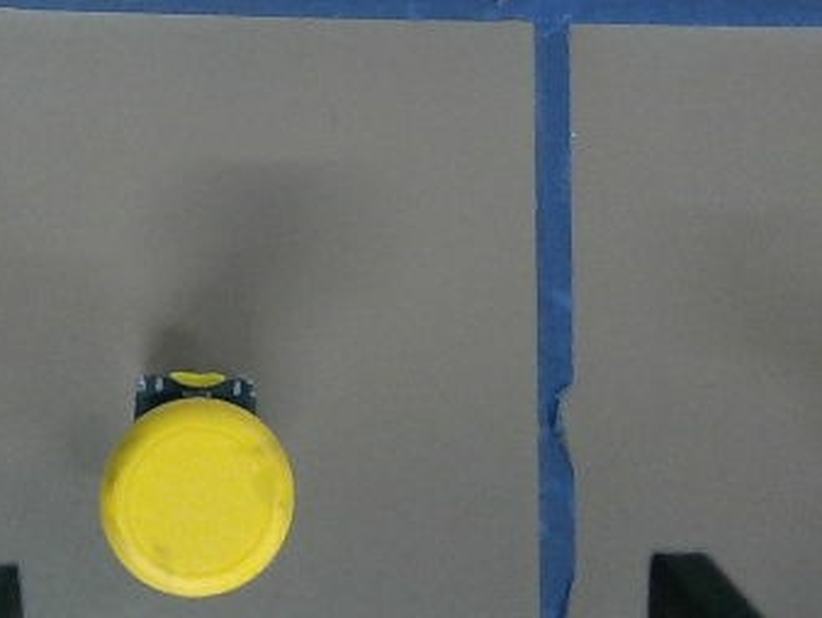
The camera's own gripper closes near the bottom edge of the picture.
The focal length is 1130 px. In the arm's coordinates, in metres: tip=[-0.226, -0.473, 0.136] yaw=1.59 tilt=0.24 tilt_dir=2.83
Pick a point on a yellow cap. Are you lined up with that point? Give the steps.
Yellow cap: at (200, 482)
Spot straight below the gripper: (278, 513)
Error right in the image ~ -0.015 m
Error up in the image ~ 0.006 m
Image right, in the arm's axes = (cos(yaw), sin(yaw)) = (cos(1.59), sin(1.59)) = (-0.019, 1.000)
Image up, in the arm's axes = (-sin(yaw), cos(yaw)) = (-1.000, -0.019)
Move = error right * image right + error up * image up = -0.015 * (-0.019, 1.000) + 0.006 * (-1.000, -0.019) = (-0.006, -0.015) m
Goal = tip + move = (-0.226, -0.473) + (-0.006, -0.015) = (-0.232, -0.488) m
Distance to move = sqrt((-0.006)**2 + (-0.015)**2) = 0.016 m
Lined up (within 0.02 m)? 0.016 < 0.02, so yes
